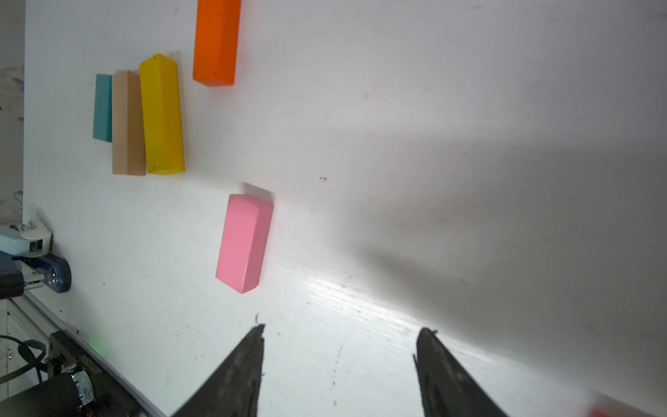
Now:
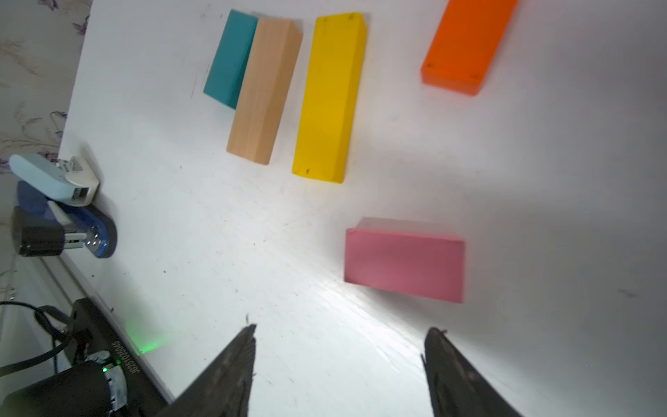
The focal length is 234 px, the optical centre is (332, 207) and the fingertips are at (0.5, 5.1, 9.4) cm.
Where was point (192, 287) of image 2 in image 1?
[122, 287]
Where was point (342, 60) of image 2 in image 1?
[157, 87]
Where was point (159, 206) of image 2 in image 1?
[91, 235]
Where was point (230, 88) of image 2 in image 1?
[106, 128]
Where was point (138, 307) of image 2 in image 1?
[93, 320]
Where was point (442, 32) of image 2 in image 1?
[196, 52]
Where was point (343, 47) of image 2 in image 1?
[156, 78]
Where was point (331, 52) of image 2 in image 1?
[151, 84]
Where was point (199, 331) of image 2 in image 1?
[132, 319]
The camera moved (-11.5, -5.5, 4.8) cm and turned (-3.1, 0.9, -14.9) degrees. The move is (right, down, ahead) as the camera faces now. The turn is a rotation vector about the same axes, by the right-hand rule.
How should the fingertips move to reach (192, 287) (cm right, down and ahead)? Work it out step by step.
Match in image 1: (122, 287)
Lens distortion: small
Without the rotation = (122, 287) rotated by (3.1, -0.9, 14.9) degrees = (106, 217)
Parallax in x = 106 − 192 = -86 px
Pixels from centre = 106 − 332 = -226 px
Depth = (focal length × move right − pixels from centre × move ahead) ÷ parallax = (234 × (-11.5) − (-226) × 4.8) ÷ (-86) = (-2691 − (-1084.8)) ÷ (-86) = -1606.2 ÷ (-86) = 18.7 cm
Right of the camera ≈ -11.2 cm
Down from the camera ≈ 6.0 cm
Offset = (right, down, depth) − fingertips = (-11.2, 6.0, 18.7) − (0.5, 5.1, 9.4) = (-11.7, 0.9, 9.3) cm
Between the fingers? no
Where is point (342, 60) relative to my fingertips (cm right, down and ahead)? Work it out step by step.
Match in image 1: (157, 87)
Lens distortion: small
Without the rotation = (157, 87) rotated by (3.1, -0.9, 14.9) degrees = (185, 25)
Parallax in x = 185 − 342 = -157 px
Pixels from centre = 185 − 332 = -147 px
Depth = (focal length × move right − pixels from centre × move ahead) ÷ parallax = (234 × (-11.5) − (-147) × 4.8) ÷ (-157) = (-2691 − (-705.6)) ÷ (-157) = -1985.4 ÷ (-157) = 12.6 cm
Right of the camera ≈ 0.5 cm
Down from the camera ≈ -7.4 cm
Offset = (right, down, depth) − fingertips = (0.5, -7.4, 12.6) − (0.5, 5.1, 9.4) = (0.0, -12.5, 3.2) cm
Between the fingers? no
